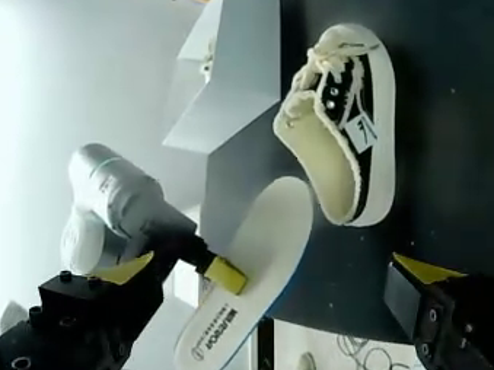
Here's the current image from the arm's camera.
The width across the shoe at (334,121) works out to 13.5 cm.
